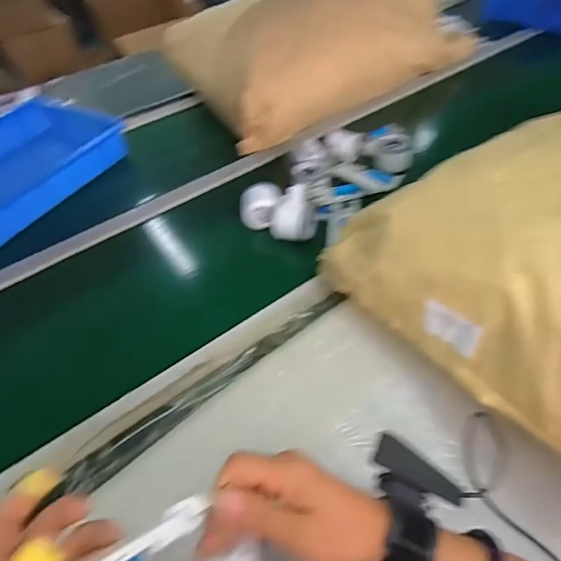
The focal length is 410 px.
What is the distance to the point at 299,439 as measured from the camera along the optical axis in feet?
1.485

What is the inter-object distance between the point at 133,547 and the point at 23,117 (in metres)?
1.019

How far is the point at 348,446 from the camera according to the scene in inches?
17.04

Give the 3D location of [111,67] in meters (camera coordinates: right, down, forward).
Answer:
(-0.491, -0.620, 1.197)

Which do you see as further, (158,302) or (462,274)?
(158,302)

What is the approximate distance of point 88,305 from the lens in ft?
2.340

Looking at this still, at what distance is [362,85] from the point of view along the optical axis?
820mm

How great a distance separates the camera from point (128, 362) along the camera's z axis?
747 mm

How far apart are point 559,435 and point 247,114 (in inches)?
27.23

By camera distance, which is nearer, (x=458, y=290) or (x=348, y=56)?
(x=458, y=290)

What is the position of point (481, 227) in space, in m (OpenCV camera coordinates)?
(0.198, -0.053, 0.399)

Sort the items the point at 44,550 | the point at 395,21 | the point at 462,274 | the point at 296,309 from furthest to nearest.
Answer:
the point at 395,21, the point at 296,309, the point at 462,274, the point at 44,550

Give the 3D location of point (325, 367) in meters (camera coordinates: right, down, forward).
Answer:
(0.054, 0.104, 0.495)

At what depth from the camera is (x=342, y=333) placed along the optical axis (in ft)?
1.695

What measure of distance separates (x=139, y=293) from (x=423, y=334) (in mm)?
534

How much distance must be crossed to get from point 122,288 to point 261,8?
23.98 inches

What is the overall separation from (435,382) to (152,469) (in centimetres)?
30.3

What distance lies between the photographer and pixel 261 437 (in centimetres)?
45.2

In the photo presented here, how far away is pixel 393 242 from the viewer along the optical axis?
0.458 metres

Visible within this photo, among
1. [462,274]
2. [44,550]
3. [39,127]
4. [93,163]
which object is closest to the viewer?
[44,550]

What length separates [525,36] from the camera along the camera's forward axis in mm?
1024

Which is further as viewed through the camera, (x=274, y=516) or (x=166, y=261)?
(x=166, y=261)
